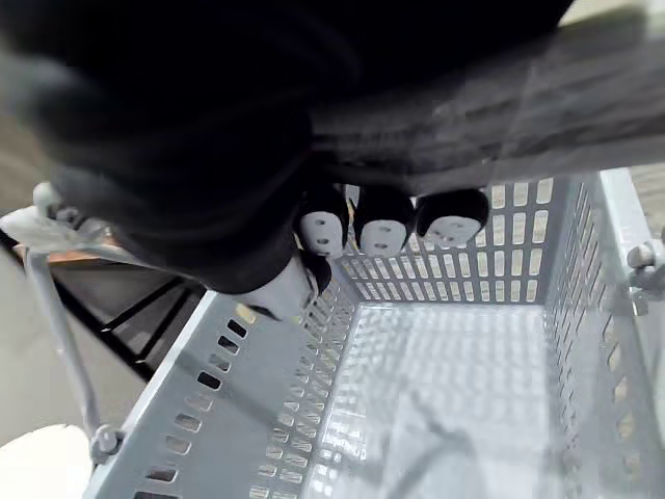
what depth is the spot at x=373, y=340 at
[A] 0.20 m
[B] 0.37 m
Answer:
[B]
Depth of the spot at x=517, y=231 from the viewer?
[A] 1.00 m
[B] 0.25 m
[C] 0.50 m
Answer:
[B]
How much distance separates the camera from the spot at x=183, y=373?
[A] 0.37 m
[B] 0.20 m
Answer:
[B]
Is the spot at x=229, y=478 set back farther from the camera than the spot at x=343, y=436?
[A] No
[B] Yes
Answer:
[A]
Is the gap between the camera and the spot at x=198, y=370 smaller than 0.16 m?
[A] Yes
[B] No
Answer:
[B]
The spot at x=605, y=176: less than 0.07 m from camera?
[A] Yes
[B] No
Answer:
[B]
